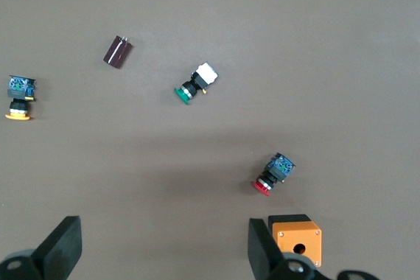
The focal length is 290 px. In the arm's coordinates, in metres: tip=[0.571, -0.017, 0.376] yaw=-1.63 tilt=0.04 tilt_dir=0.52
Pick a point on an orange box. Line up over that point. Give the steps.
Orange box: pixel (299, 239)
Where the gripper would land: (182, 135)
Gap right in the image ≈ 0.204 m
Gap up in the image ≈ -0.177 m
Image right, in the arm's axes = (cos(yaw), sin(yaw)) = (cos(-1.63), sin(-1.63)) = (-0.059, -0.998)
Image up, in the arm's axes = (-sin(yaw), cos(yaw)) = (0.998, -0.059)
Move = gap right × image right + gap up × image up = 0.204 × (-0.059, -0.998) + (-0.177) × (0.998, -0.059) = (-0.189, -0.193) m
Target = tip + move = (0.571, -0.017) + (-0.189, -0.193) = (0.382, -0.210) m
Length of the move = √((-0.189)² + (-0.193)²) = 0.270 m
Lined up before moving (within 0.02 m)? 0.270 ≥ 0.02, so no
